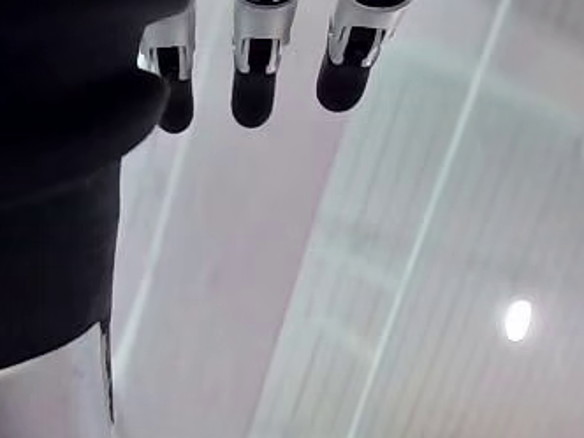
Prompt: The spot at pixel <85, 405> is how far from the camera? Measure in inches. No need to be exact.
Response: 3 inches

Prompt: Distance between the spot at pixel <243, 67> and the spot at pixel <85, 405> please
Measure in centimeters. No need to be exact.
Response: 11 centimeters

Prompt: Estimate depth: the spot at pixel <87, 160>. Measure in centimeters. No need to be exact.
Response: 5 centimeters

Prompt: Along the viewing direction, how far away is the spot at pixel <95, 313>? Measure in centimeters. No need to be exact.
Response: 7 centimeters

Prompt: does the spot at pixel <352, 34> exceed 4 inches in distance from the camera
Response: Yes

